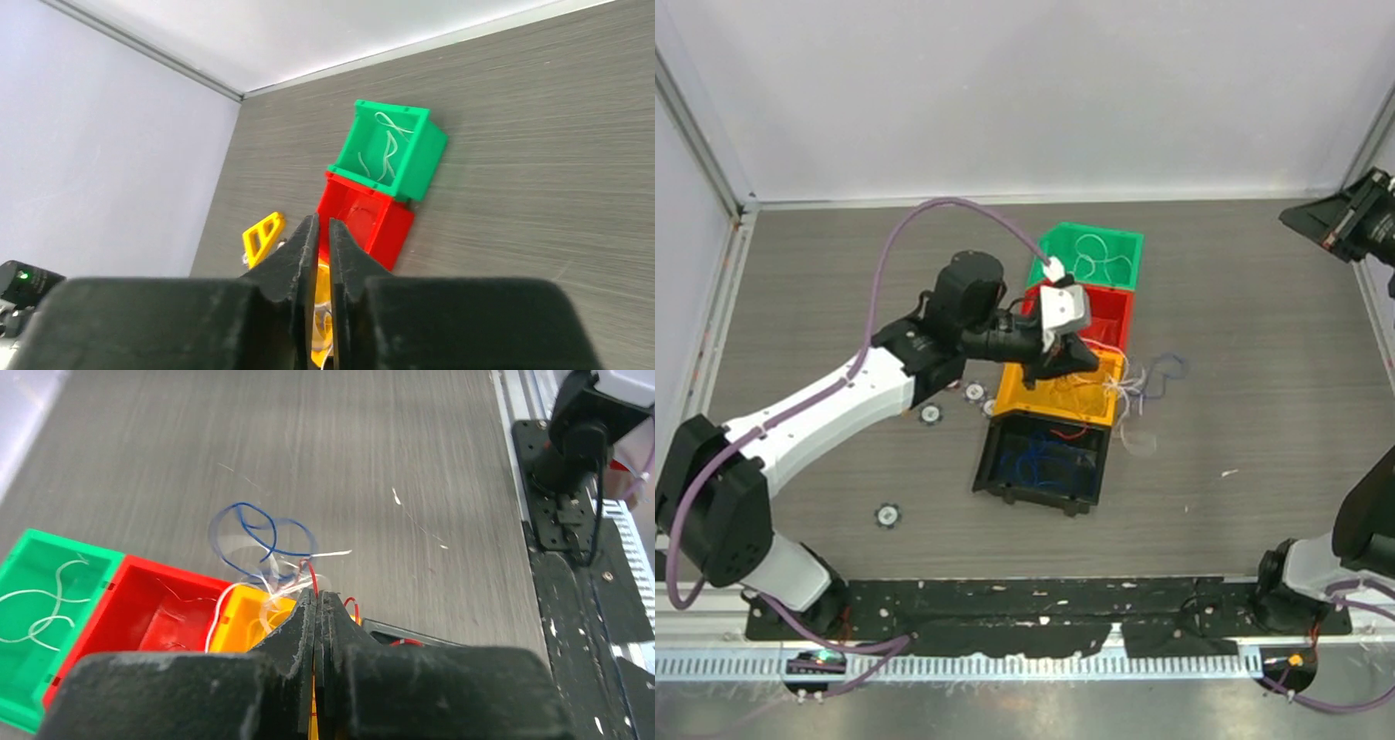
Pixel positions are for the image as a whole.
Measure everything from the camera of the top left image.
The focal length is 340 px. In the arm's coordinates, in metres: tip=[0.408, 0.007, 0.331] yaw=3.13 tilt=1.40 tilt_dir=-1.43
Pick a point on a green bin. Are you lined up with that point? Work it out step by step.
Green bin: pixel (423, 146)
Spot straight below the gripper: (524, 297)
Offset right in the image ≈ -0.064 m
Offset up in the image ≈ 0.194 m
Image right, in the arm's axes = (cos(yaw), sin(yaw)) = (cos(3.13), sin(3.13)) = (-1.000, 0.012)
Image up, in the arm's axes = (-sin(yaw), cos(yaw)) = (-0.012, -1.000)
Move = offset right · image right + offset up · image up = -0.064 · (-1.000, 0.012) + 0.194 · (-0.012, -1.000) = (0.062, -0.195) m
New position = tip + move = (0.408, 0.007) + (0.062, -0.195) = (0.470, -0.188) m
Distance to move = √(0.062² + (-0.195)²) = 0.205 m
Lined up (within 0.02 m)? 0.205 ≥ 0.02, so no
